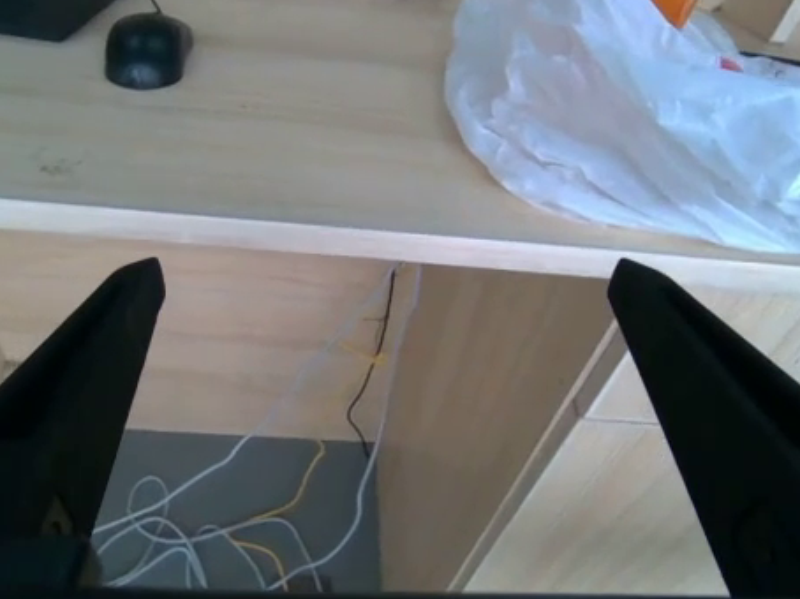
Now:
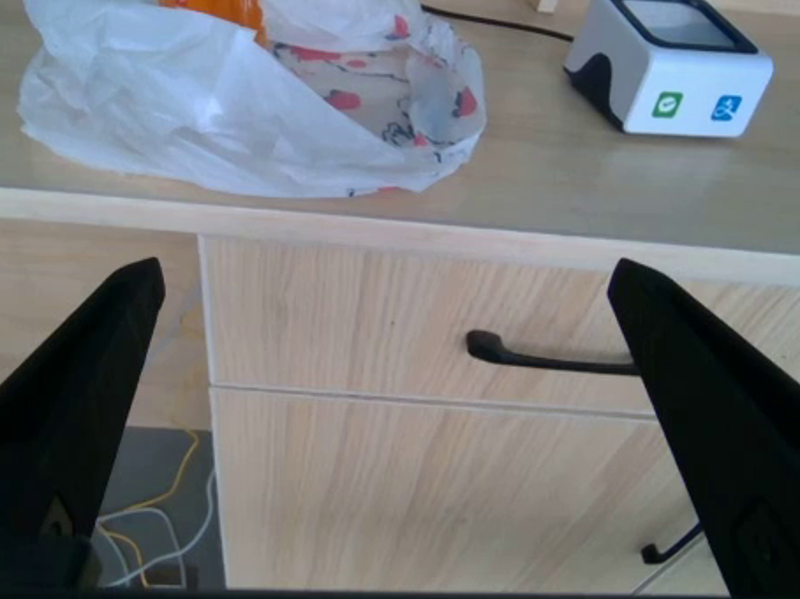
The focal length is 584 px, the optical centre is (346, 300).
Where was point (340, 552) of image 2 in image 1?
[593, 568]
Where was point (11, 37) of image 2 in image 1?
[363, 75]
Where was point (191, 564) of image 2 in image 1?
[326, 576]
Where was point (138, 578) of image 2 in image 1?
[281, 588]
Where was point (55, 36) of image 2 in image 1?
[678, 111]
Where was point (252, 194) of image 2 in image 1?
[752, 250]
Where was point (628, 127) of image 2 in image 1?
out of view
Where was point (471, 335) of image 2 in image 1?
out of view
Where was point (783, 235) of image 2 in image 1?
out of view
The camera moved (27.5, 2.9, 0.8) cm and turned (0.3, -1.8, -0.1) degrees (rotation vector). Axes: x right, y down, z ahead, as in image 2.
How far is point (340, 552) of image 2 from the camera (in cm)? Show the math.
In image 1: (593, 568)
Lens distortion: small
Corrected for the turn = (593, 568) rotated by (-0.3, 1.8, 0.1) degrees = (615, 576)
Parallax in x = 615 - 340 = 275 px
Pixels from centre = 615 - 346 = 269 px
Depth = (focal length * move right - pixels from centre * move ahead) / parallax = (584 * 27.5 - 269 * 0.8) / 275 = (16060 - 215.2) / 275 = 15844.8 / 275 = 57.6 cm
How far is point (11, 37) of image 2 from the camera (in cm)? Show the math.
In image 1: (363, 75)
Lens distortion: small
Corrected for the turn = (363, 75) rotated by (-0.3, 1.8, 0.1) degrees = (382, 78)
Parallax in x = 382 - 11 = 371 px
Pixels from centre = 382 - 346 = 36 px
Depth = (focal length * move right - pixels from centre * move ahead) / parallax = (584 * 27.5 - 36 * 0.8) / 371 = (16060 - 28.8) / 371 = 16031.2 / 371 = 43.2 cm
